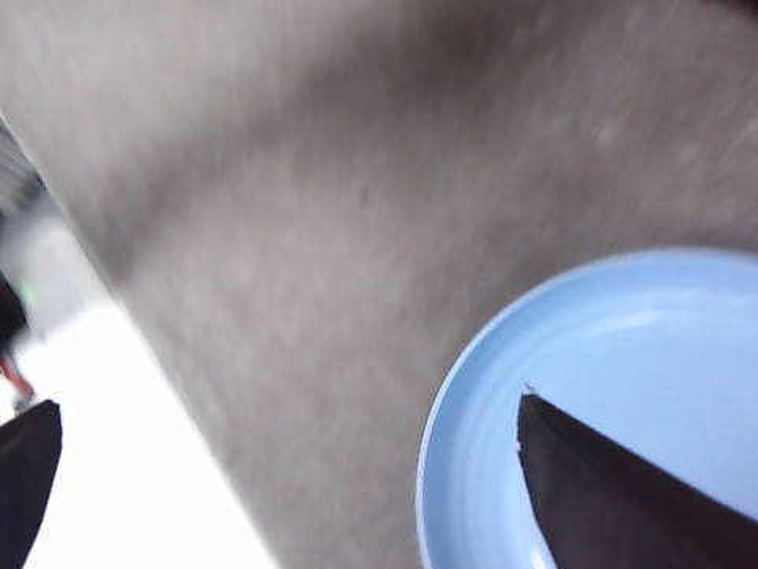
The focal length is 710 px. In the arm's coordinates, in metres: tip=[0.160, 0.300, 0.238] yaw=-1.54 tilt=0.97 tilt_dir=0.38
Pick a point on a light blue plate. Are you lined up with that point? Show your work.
Light blue plate: pixel (653, 345)
Spot straight below the gripper: (515, 554)
Offset right in the picture ≈ 0.067 m
Offset up in the picture ≈ 0.076 m
Picture right, in the arm's axes = (cos(yaw), sin(yaw)) = (cos(-1.54), sin(-1.54)) = (0.031, -1.000)
Picture up, in the arm's axes = (-sin(yaw), cos(yaw)) = (1.000, 0.031)
Move = offset right * picture right + offset up * picture up = 0.067 * (0.031, -1.000) + 0.076 * (1.000, 0.031) = (0.078, -0.065) m
New position = tip + move = (0.160, 0.300) + (0.078, -0.065) = (0.238, 0.235) m
Length of the move = sqrt(0.078^2 + (-0.065)^2) = 0.102 m
Lined up (within 0.02 m)? 0.102 >= 0.02, so no
